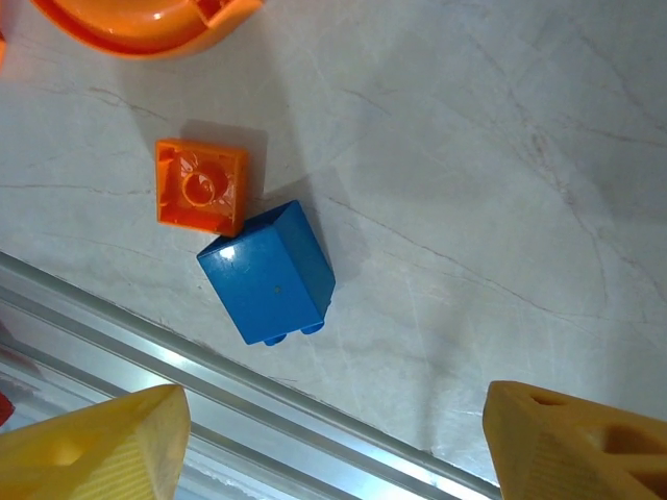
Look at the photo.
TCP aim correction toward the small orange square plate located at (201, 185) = 5 centimeters left, 3 centimeters up
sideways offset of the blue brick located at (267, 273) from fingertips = 2 centimeters left
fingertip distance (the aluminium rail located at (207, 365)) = 12 centimeters
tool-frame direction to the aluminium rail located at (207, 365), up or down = down
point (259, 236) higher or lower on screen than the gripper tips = higher
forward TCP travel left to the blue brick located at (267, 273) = 5 centimeters
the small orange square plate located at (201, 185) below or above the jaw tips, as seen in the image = above
